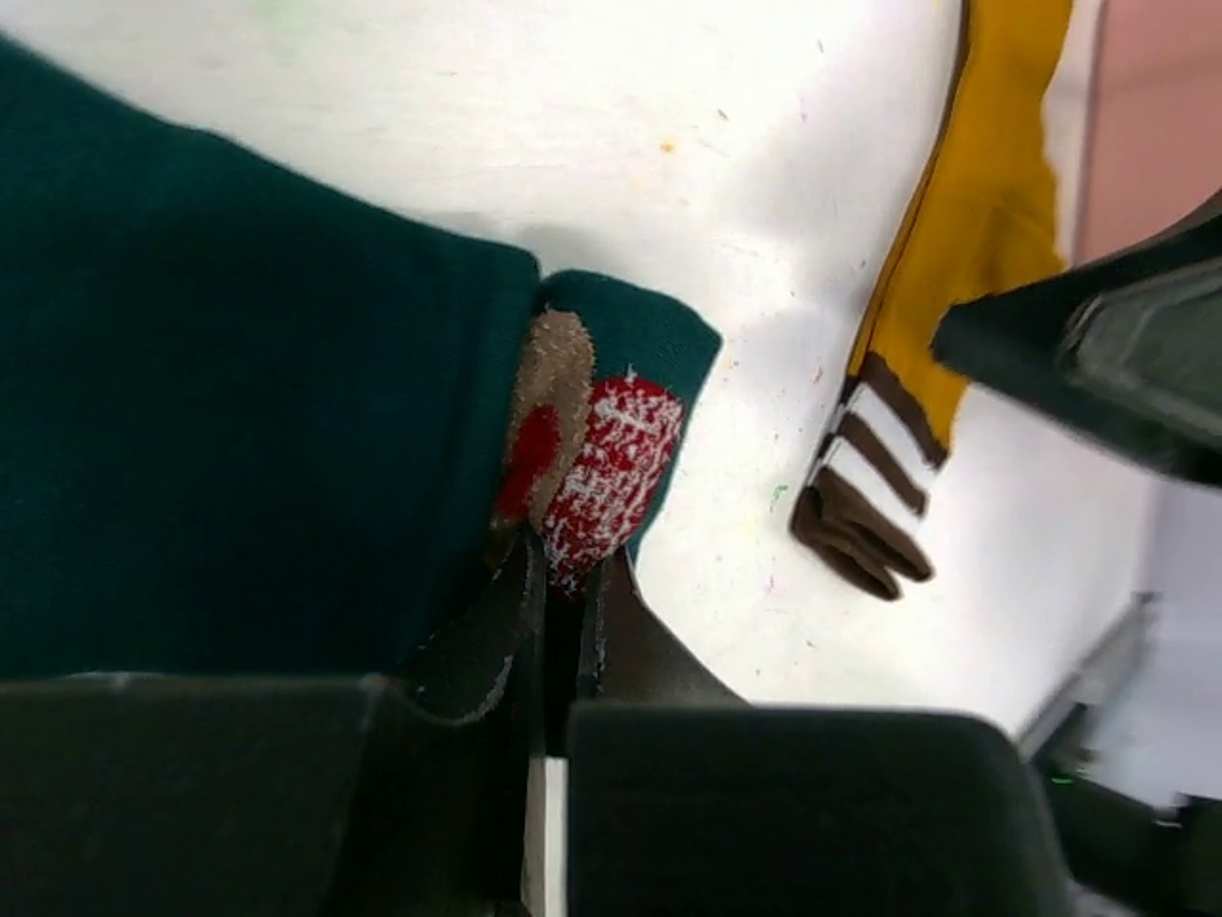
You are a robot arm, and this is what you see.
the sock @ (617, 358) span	5.0 cm
